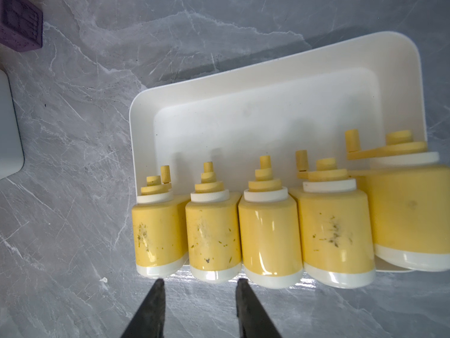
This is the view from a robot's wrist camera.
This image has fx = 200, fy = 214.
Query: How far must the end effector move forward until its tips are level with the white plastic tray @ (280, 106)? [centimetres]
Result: 17.2 cm.
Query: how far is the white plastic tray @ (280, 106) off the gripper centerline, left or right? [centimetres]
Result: 8.6 cm right.
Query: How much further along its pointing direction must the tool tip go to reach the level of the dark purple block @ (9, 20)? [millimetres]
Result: 285 mm.
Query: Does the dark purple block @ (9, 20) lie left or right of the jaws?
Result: Left.
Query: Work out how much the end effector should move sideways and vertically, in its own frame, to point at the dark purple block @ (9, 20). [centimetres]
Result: 27.9 cm left, 14.5 cm up.
